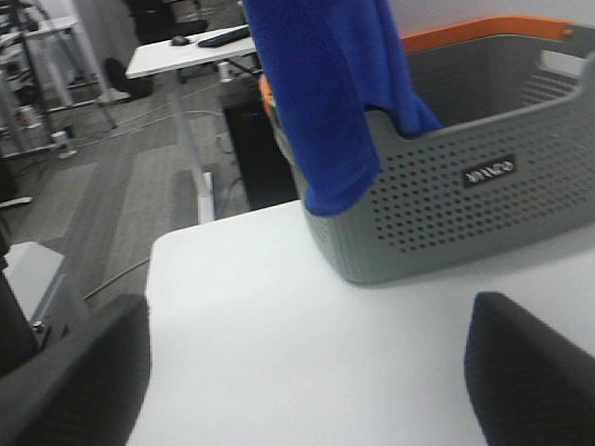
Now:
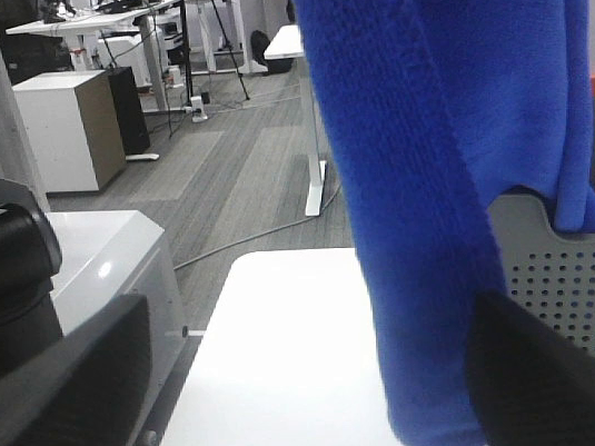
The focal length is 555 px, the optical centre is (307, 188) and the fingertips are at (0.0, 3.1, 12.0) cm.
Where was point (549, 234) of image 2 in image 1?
[397, 138]
